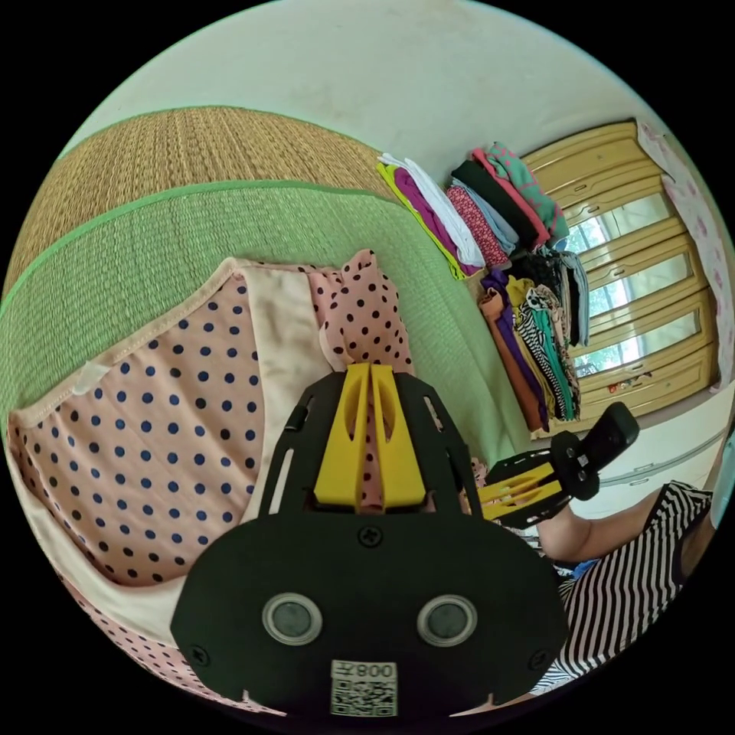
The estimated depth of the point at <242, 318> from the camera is 139 mm.
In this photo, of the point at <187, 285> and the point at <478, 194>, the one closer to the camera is the point at <187, 285>.
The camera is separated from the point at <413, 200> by 345 mm.
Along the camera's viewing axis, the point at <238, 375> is 131 mm out.
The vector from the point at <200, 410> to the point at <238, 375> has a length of 35 mm.
